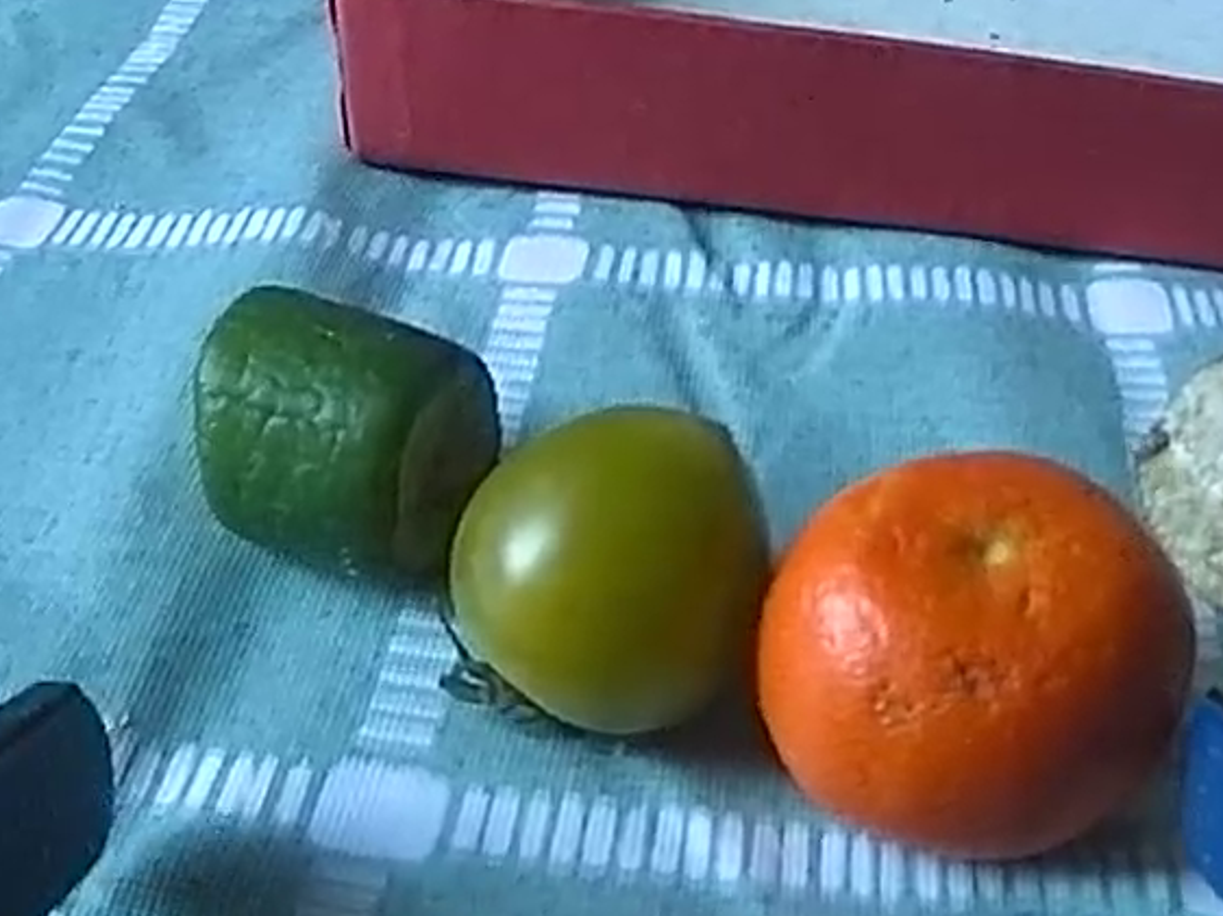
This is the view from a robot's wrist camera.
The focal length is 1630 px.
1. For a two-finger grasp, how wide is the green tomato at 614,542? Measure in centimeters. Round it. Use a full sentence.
The span of the green tomato at 614,542 from edge to edge is 3 cm.
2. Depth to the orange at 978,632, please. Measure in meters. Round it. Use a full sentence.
Measured from the camera, the orange at 978,632 is 0.15 m away.
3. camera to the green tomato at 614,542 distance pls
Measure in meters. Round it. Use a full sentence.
The depth of the green tomato at 614,542 is 0.16 m.
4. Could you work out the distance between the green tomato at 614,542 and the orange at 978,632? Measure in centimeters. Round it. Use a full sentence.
Going straight from the green tomato at 614,542 to the orange at 978,632 covers 4 cm.
